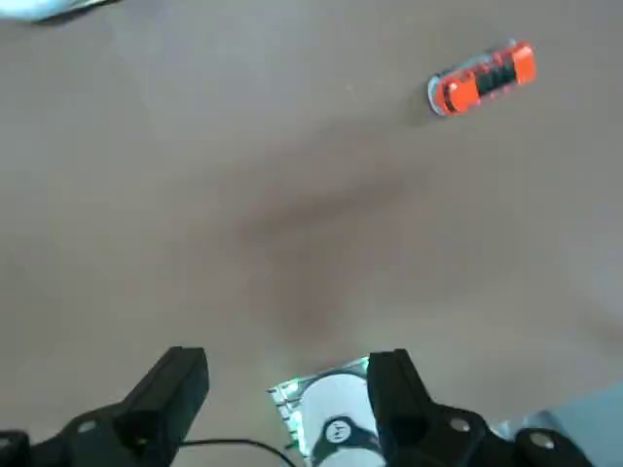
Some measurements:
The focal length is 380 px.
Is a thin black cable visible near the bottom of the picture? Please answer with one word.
Yes
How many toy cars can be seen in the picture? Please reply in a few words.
One toy car
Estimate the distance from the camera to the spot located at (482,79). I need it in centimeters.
Around 45.6 centimetres
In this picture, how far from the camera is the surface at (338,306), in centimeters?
Around 62.5 centimetres
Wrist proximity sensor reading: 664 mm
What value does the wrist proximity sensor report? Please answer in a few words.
664 mm
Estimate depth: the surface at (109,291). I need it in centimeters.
Around 57.1 centimetres
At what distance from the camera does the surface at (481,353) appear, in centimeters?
Around 69.9 centimetres
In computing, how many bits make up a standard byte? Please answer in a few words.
Eight bits
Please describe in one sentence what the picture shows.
The picture shows an orange toy car on a plain, pale brownish surface, with black gripper fingers and a white object bearing a round dark logo at the bottom edge.
